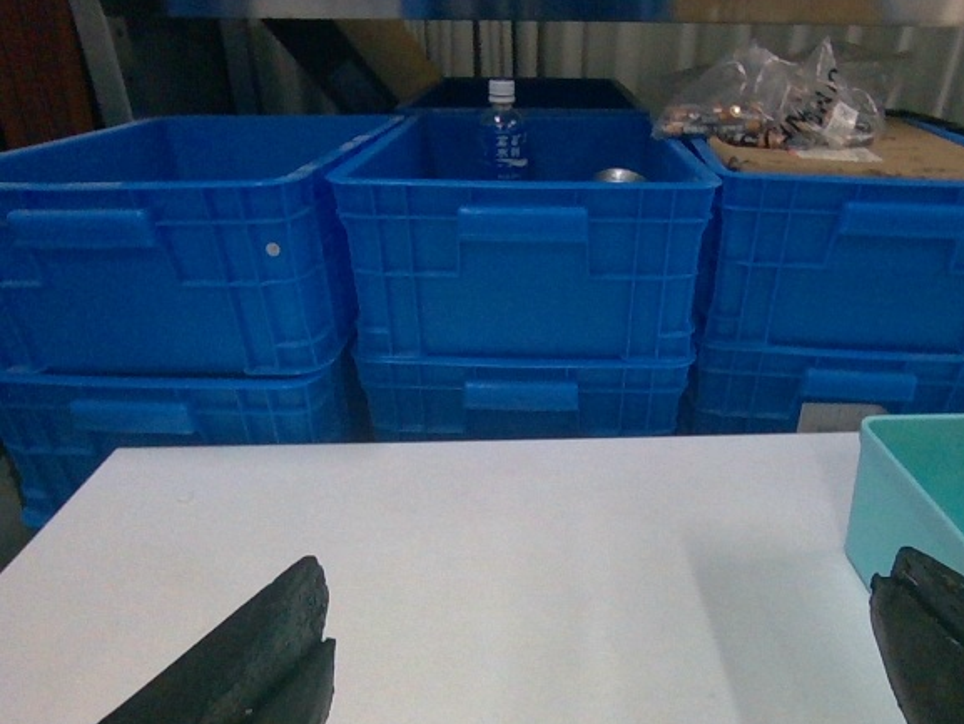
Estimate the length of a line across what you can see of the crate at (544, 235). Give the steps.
True size ≈ 28.9 cm
Endpoints: (350, 235), (700, 235)
Size in pixels = 700 − 350 = 350 px
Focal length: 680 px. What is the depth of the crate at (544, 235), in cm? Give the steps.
Distance = focal length × true size ÷ size in pixels = 680 × 28.9 ÷ 350 = 56.1 cm
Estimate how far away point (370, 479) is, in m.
0.54
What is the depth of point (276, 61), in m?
1.28
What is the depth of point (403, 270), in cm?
57.0
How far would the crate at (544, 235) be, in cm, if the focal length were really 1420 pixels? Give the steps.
Distance = focal length × true size ÷ size in pixels = 1420 × 28.9 ÷ 350 = 117.3 cm
